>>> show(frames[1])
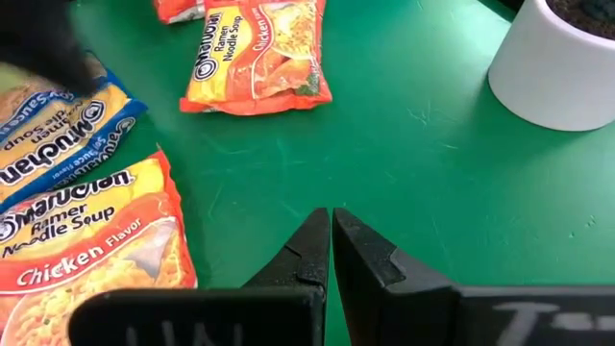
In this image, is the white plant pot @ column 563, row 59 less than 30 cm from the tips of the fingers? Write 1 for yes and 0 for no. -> 1
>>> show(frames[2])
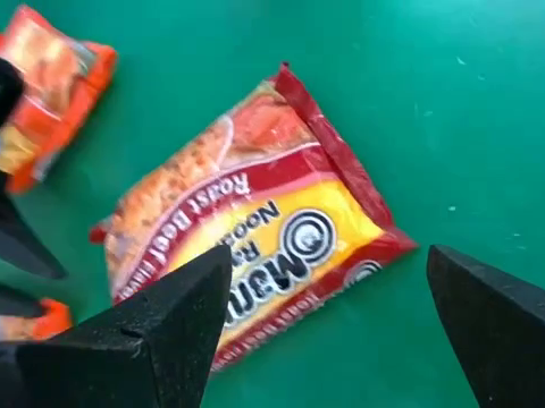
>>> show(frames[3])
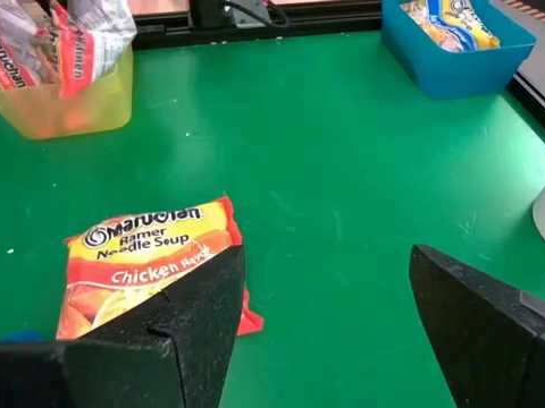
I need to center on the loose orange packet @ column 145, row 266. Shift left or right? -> Left.
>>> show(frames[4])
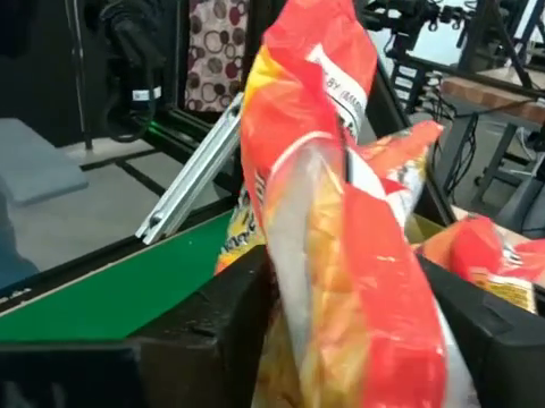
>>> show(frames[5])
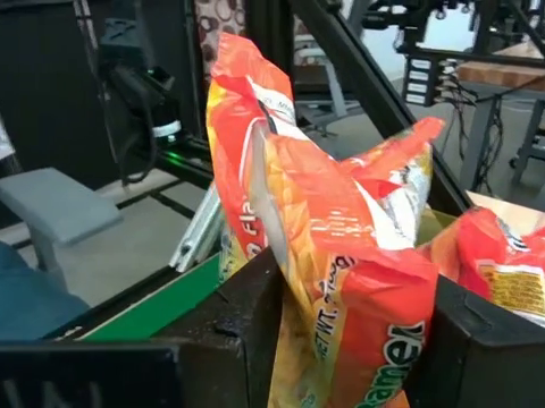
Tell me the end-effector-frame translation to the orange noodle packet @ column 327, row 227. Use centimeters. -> Left: 0.5 cm, up: 2.3 cm and back: 2.3 cm.
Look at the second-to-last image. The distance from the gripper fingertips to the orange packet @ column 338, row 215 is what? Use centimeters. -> 3.9 cm.
